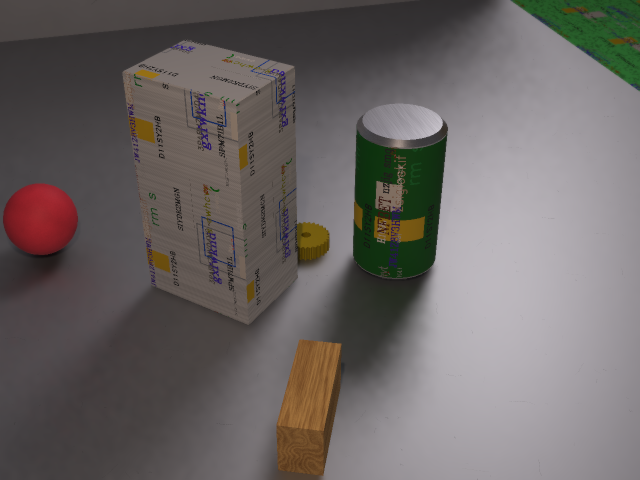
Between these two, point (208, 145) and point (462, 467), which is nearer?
point (462, 467)

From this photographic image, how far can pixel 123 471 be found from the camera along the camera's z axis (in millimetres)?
513

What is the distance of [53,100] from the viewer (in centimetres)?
93.3

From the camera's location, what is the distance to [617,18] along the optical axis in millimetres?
3016

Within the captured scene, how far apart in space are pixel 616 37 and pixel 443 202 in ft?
7.769

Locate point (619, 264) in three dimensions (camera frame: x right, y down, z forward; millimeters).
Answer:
(238, 20, 687)

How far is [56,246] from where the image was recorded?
678 mm

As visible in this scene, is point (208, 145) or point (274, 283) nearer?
point (208, 145)

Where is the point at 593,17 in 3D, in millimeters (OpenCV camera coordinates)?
(958, -779, 3024)

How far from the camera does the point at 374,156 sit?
2.008 feet

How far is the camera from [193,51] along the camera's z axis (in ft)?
1.936

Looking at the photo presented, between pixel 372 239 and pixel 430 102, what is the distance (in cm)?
32.7

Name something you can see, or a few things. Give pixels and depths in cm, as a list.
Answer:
- gear (312, 240): 69.3 cm
- block (309, 408): 50.4 cm

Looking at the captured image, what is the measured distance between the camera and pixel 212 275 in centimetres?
61.7

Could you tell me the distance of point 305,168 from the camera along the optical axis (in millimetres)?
813

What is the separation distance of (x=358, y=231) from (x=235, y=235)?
0.384 ft

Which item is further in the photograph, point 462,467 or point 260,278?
point 260,278

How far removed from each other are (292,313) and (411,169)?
0.137m
